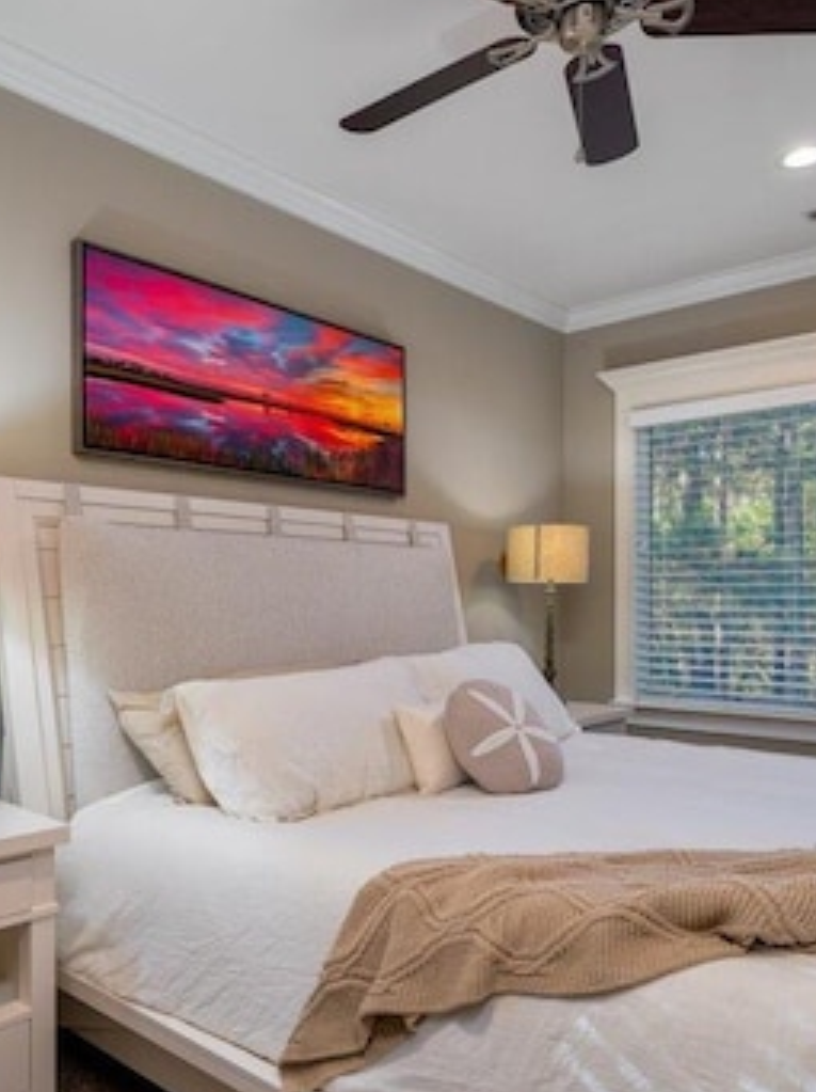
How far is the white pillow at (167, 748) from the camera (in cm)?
231.6
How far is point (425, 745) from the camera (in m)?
2.391
